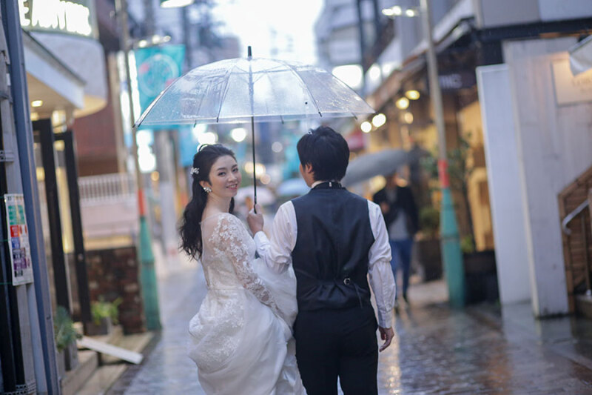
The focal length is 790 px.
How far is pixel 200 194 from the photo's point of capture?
16.2 ft

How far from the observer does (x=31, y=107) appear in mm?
9430

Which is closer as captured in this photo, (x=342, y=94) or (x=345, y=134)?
(x=342, y=94)

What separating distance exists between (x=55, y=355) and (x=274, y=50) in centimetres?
4863

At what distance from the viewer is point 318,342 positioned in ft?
13.7

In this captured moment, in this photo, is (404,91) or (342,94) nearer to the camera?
(342,94)

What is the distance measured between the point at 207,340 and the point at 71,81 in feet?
19.5

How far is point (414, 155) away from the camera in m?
16.5

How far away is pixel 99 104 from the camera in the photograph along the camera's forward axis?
13391mm

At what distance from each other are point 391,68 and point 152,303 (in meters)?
11.0

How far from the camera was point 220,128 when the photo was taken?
144ft

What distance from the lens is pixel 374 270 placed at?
4301mm

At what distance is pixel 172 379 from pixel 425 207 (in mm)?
10071

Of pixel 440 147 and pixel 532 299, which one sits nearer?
pixel 532 299

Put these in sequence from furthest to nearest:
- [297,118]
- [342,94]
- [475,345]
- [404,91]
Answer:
1. [404,91]
2. [475,345]
3. [297,118]
4. [342,94]

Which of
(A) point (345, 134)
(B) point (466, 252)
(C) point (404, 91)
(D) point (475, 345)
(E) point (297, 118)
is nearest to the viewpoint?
(E) point (297, 118)

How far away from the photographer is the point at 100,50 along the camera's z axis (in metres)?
13.4

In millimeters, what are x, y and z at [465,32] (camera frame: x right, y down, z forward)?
(2546, -2474, 11867)

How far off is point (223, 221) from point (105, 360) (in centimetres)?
565

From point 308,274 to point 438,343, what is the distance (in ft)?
16.9

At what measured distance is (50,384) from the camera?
584 cm

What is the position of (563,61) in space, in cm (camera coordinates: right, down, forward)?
(321, -162, 945)

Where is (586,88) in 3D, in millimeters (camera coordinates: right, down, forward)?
(3473, -1301, 9422)
